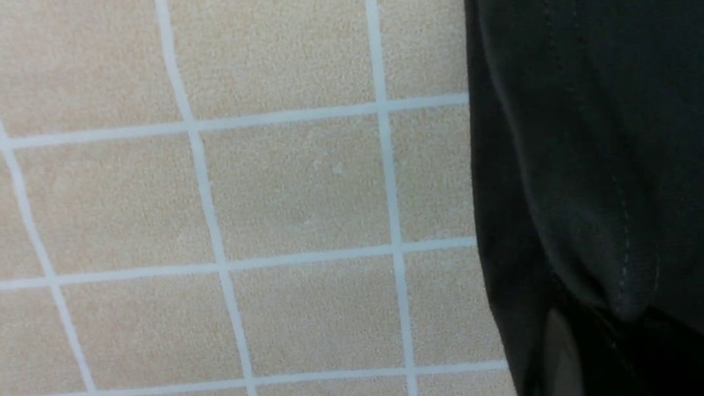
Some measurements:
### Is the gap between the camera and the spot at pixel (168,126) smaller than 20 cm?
yes

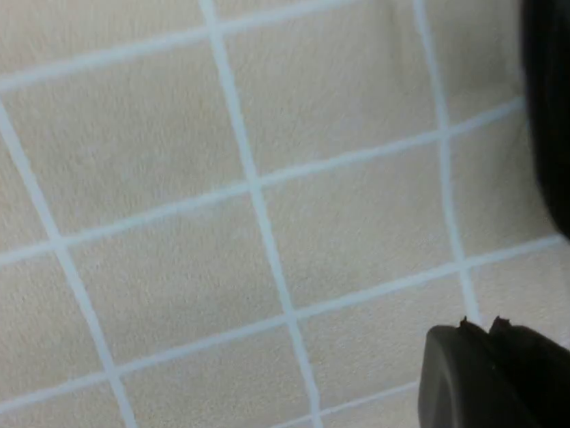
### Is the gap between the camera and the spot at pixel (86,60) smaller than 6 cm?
no

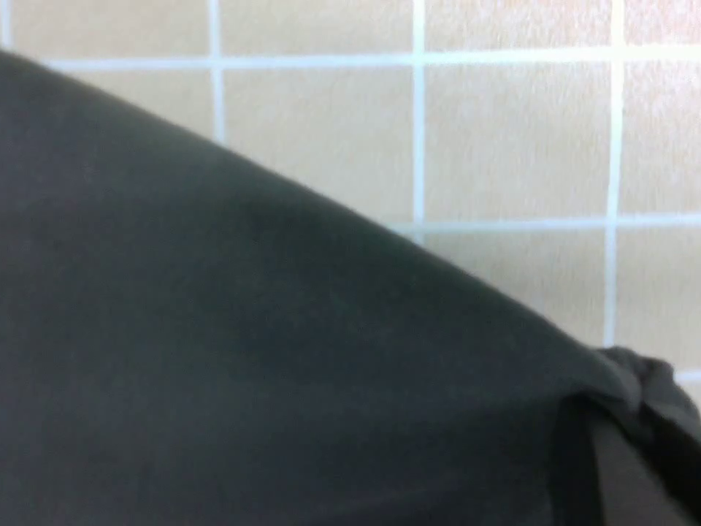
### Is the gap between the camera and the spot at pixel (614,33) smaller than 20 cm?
yes

